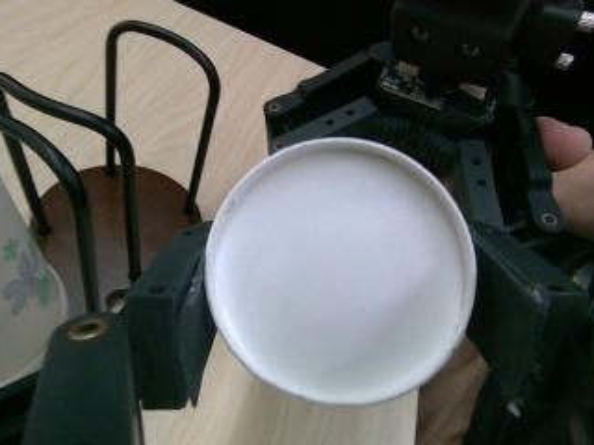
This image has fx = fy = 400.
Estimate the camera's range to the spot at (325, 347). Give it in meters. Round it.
0.08 meters from the camera.
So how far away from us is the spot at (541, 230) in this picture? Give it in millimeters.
Roughly 132 millimeters from the viewpoint.
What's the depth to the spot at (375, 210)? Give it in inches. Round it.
Roughly 3 inches from the viewpoint.
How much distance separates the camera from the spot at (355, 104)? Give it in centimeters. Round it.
About 17 centimeters from the camera.
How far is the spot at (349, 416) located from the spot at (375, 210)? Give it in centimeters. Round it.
Close to 21 centimeters.
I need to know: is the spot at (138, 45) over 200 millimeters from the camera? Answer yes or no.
yes
